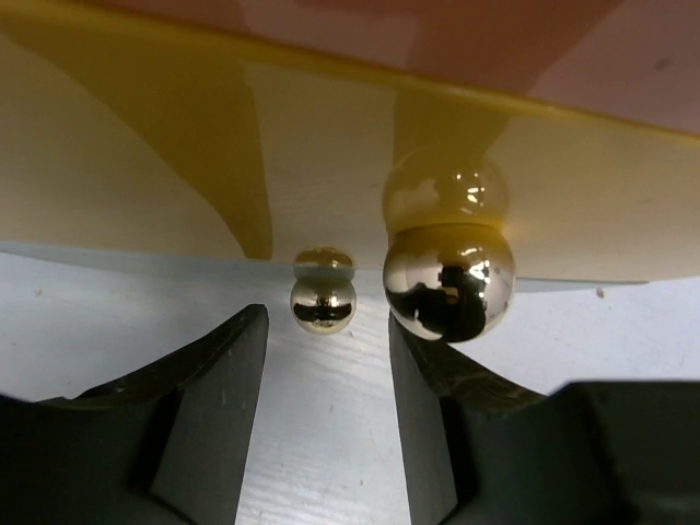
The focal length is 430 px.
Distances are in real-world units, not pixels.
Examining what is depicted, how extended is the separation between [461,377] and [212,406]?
52 mm

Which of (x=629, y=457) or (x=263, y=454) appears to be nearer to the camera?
(x=629, y=457)

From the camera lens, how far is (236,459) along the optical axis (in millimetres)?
111

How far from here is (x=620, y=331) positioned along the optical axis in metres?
0.261

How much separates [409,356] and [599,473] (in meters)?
0.067

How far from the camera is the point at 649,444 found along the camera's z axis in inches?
1.22

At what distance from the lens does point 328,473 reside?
19.8cm

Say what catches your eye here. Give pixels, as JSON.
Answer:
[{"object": "gold knob", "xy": [323, 303]}]

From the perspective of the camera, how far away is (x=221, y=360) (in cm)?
9.7

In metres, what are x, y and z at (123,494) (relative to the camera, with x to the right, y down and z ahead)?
(-0.031, 0.032, 0.060)

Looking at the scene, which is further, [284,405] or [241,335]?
[284,405]

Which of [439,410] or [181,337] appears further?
[181,337]

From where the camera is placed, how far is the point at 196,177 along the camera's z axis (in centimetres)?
8.4

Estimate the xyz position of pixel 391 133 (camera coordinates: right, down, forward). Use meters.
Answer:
(0.008, -0.021, 0.068)

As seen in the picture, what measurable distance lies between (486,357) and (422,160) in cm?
18.2

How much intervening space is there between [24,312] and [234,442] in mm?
122

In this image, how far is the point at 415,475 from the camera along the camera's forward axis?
0.310 ft

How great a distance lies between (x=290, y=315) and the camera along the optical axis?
0.666 ft
